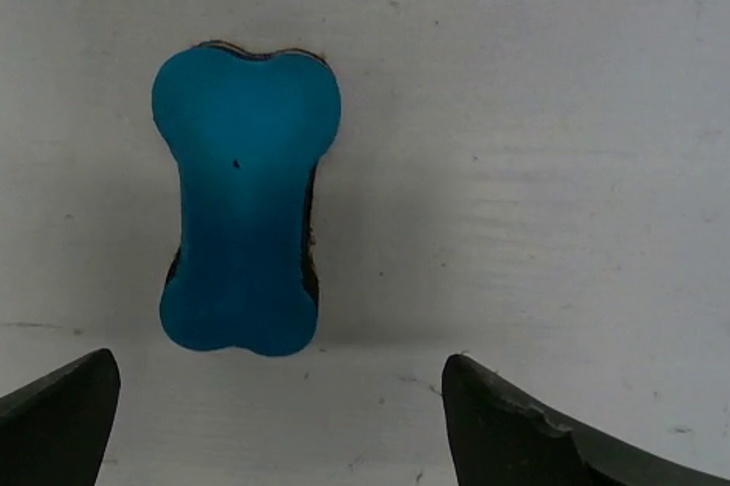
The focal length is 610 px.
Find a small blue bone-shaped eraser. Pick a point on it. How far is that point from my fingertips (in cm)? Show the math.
Where the fingertips would meet: pixel (278, 368), depth ≈ 14.9 cm
Small blue bone-shaped eraser: pixel (247, 121), depth ≈ 12.4 cm
Forward = object depth − fingertip depth = 12.4 − 14.9 = -2.5 cm
Right of the fingertips ≈ -0.5 cm
Down from the fingertips ≈ -5.3 cm
Distance = √(forward² + right² + down²) = √((-2.5)² + (-0.5)² + (-5.3)²) = 5.9 cm
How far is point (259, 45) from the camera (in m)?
0.137
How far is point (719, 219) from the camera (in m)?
0.156
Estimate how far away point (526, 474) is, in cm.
9.7
